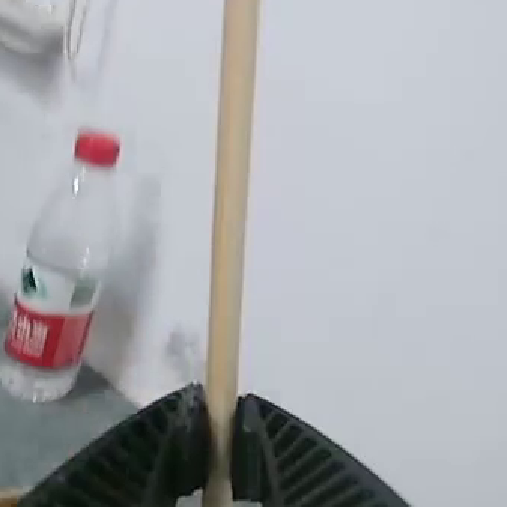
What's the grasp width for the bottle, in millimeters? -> 58
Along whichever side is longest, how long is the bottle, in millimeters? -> 221
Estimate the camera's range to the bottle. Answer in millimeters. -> 503
